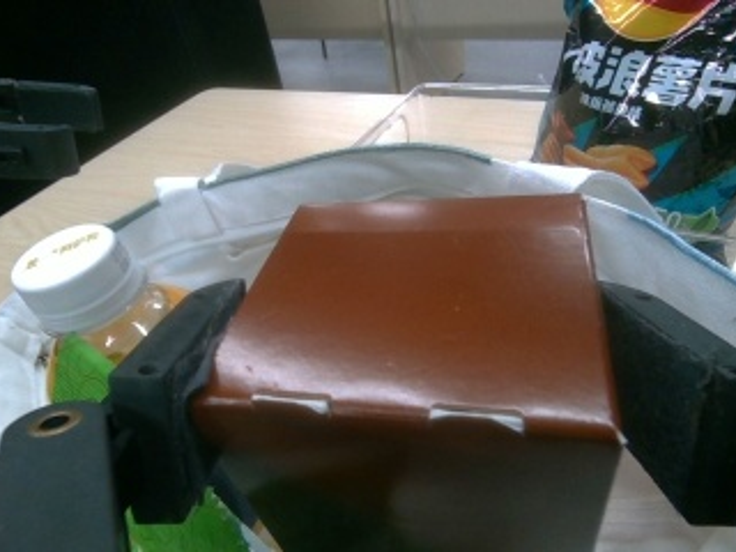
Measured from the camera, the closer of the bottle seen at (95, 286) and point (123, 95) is the bottle seen at (95, 286).
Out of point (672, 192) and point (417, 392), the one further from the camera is point (672, 192).
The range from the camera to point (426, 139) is 0.508 meters.
